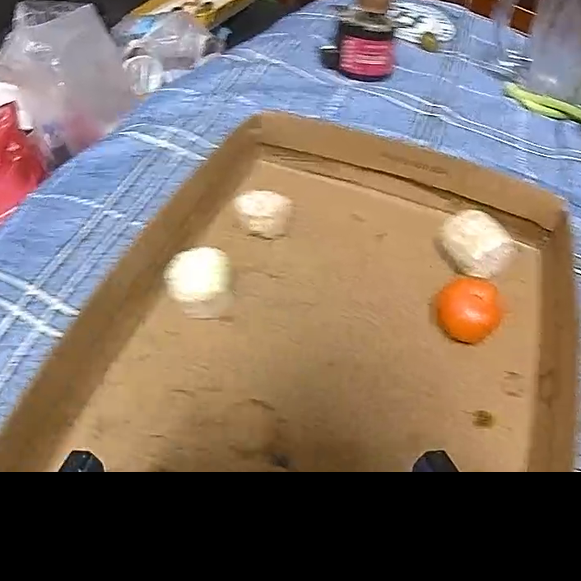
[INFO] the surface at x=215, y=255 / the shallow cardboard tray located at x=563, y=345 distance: 7 in
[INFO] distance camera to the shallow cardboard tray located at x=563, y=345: 8 in
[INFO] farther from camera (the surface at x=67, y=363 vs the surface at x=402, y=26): The surface at x=402, y=26
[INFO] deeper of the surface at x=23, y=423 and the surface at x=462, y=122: The surface at x=462, y=122
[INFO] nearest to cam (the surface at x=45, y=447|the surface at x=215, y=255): The surface at x=45, y=447
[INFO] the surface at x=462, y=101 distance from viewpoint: 17 in
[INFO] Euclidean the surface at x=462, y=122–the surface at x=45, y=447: 15 in
